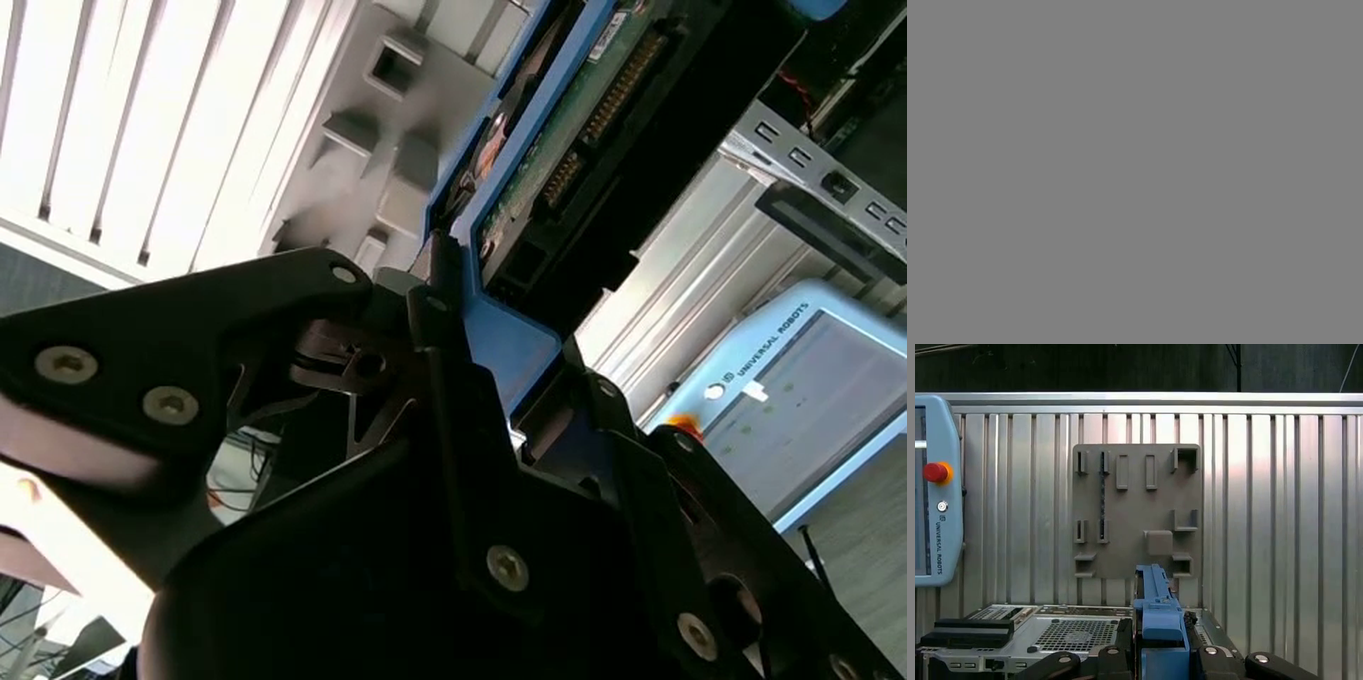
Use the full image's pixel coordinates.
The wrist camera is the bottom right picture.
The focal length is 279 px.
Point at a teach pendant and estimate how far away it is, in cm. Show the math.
Location: (937, 492)
Edge pixels: (939, 396), (939, 586)
Span in the image = 586 - 396 = 190 px
Real span ≈ 28.8 cm
Depth = focal length · real span / span in the image = 279 · 28.8 / 190 = 42.3 cm
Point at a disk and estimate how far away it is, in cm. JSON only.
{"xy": [1156, 613], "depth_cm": 13.8}
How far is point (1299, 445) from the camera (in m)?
0.455
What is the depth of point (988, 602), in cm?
45.1
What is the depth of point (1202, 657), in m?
0.106
